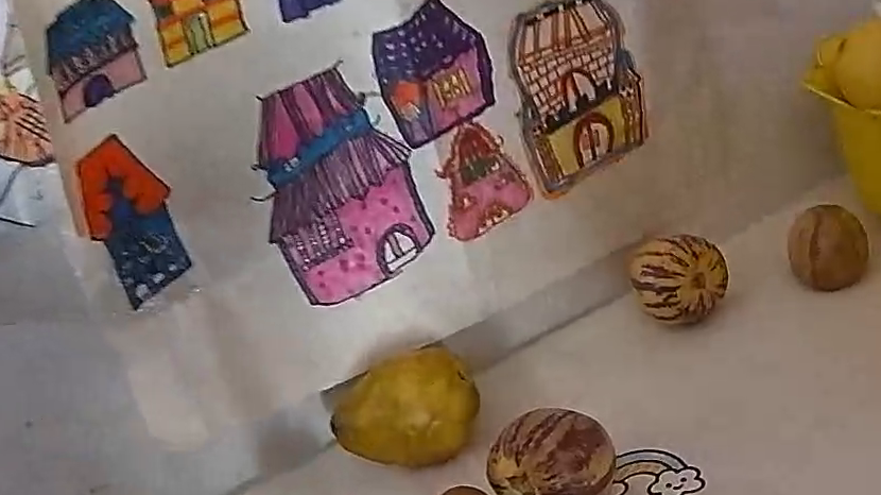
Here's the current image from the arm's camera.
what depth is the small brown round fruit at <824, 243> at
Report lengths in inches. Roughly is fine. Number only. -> 16
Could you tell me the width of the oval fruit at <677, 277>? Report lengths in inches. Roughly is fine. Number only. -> 2
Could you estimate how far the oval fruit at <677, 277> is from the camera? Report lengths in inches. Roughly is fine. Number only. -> 16
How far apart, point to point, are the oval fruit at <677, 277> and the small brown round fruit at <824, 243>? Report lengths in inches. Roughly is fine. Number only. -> 3
